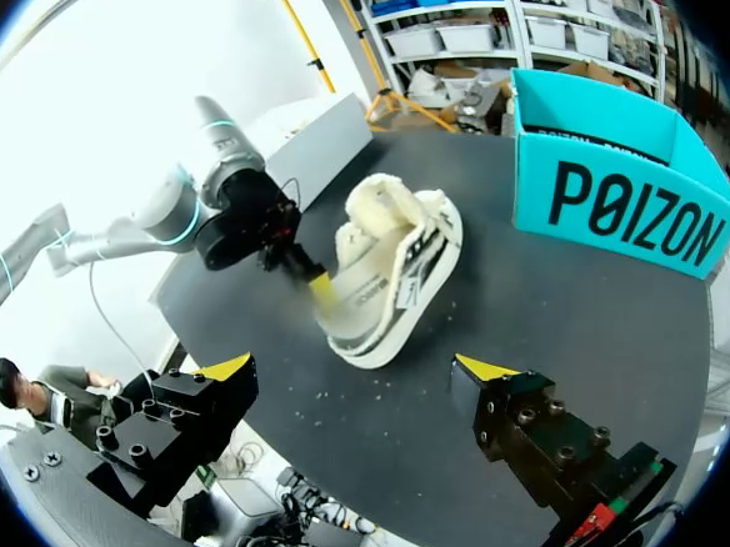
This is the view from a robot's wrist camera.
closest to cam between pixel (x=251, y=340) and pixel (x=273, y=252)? Pixel (x=273, y=252).
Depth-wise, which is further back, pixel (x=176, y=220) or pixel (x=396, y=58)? Pixel (x=396, y=58).
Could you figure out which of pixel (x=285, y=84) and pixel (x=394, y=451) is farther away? Pixel (x=285, y=84).
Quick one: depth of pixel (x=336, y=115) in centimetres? 49.8 centimetres.
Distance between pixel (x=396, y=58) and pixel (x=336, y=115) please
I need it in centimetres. 199.8 centimetres.
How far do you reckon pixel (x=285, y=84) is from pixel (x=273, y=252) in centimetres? 193.1 centimetres.
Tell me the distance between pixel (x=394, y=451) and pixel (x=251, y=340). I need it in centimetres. 27.4 centimetres.
